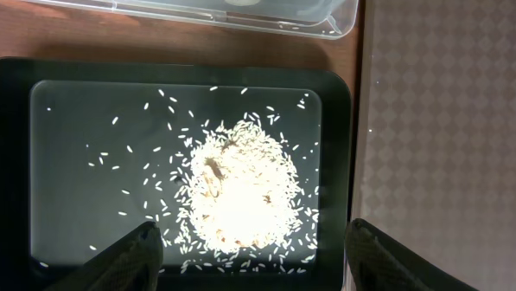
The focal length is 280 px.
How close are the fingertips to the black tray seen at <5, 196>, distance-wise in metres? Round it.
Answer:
0.22 m
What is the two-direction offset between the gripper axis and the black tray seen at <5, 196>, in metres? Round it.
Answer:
0.19 m to the left / 0.06 m down
